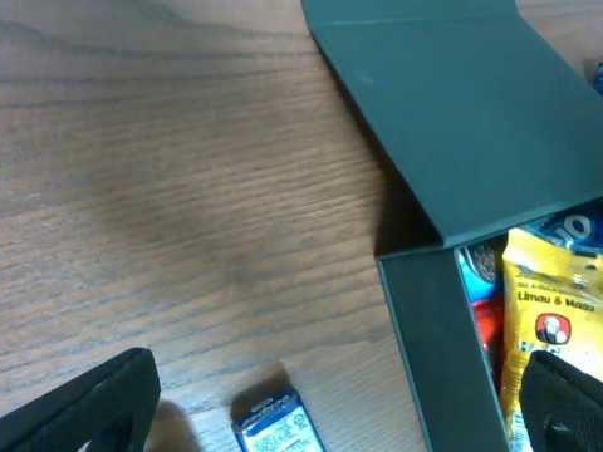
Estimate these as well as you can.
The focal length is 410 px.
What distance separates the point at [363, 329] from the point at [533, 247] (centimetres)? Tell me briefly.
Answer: The distance from the point at [363, 329] to the point at [533, 247] is 11.6 centimetres.
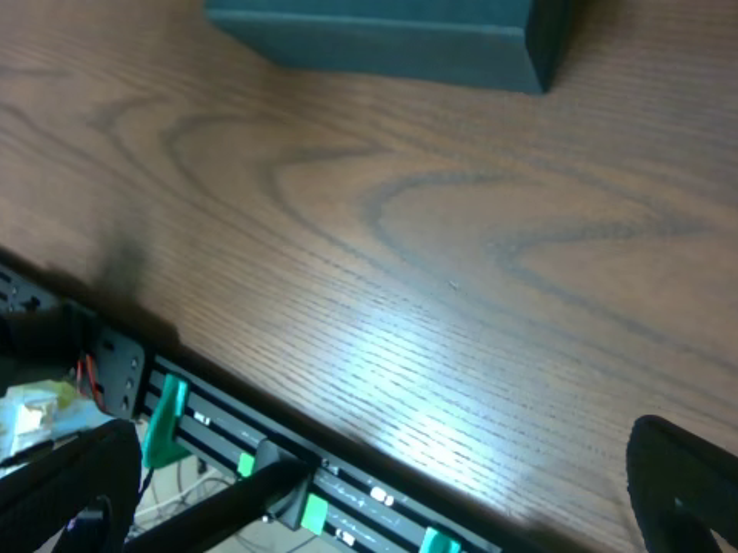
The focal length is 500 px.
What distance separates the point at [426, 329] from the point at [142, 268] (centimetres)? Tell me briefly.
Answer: The distance from the point at [426, 329] to the point at [142, 268] is 27.4 centimetres.
